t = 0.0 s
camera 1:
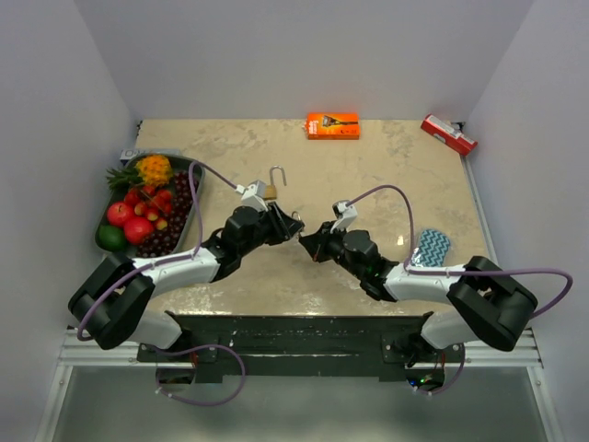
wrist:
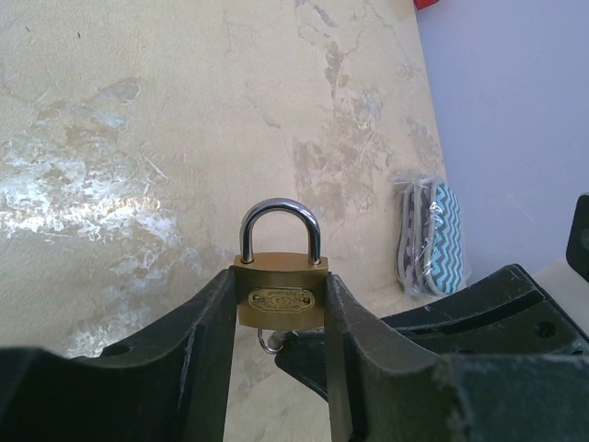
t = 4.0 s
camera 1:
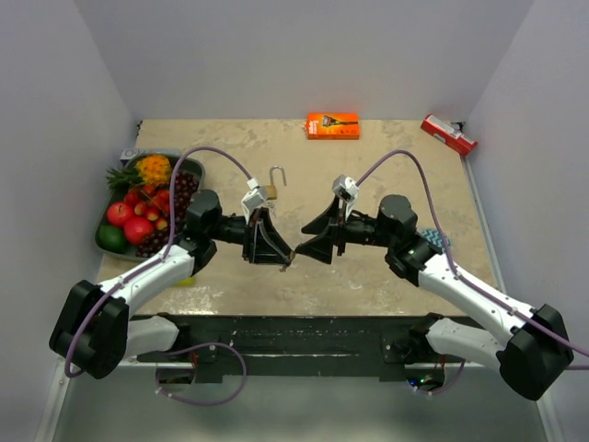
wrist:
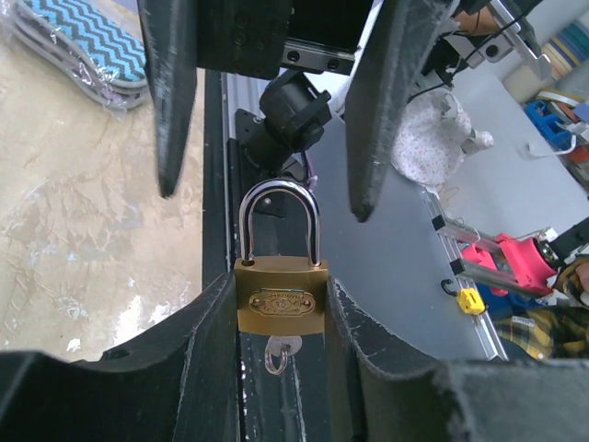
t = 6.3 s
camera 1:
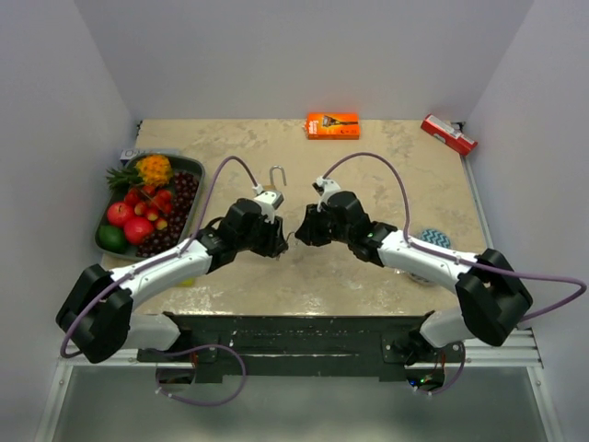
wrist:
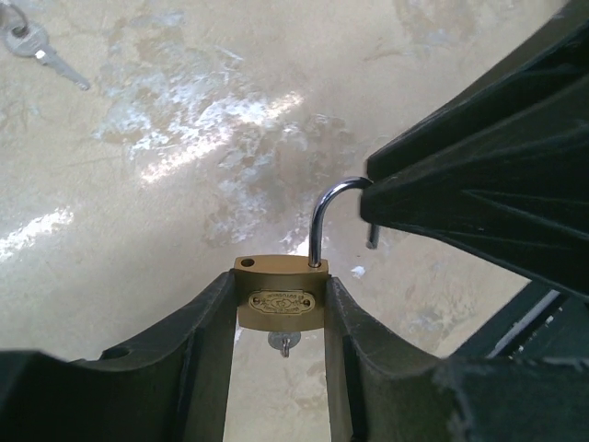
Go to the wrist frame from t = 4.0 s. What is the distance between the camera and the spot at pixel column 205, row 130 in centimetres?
Around 51.9 centimeters.

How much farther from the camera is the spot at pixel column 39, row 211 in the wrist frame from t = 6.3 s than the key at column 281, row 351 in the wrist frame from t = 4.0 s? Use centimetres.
3.6 centimeters.

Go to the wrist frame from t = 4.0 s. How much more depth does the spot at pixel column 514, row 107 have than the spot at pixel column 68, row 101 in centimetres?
Around 214.5 centimeters.

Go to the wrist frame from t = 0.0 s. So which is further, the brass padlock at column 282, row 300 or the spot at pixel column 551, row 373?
The brass padlock at column 282, row 300.

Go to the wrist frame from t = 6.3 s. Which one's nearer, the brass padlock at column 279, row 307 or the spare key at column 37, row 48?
The brass padlock.

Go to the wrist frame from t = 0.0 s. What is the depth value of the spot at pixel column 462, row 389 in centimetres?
Around 3.3 centimeters.

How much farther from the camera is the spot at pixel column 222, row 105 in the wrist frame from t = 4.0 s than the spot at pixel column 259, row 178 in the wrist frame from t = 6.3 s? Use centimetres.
34.1 centimeters.

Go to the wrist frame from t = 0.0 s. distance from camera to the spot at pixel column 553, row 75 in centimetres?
Around 55.0 centimeters.

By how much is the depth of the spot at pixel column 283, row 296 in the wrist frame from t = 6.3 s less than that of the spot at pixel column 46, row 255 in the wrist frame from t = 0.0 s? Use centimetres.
4.5 centimeters.

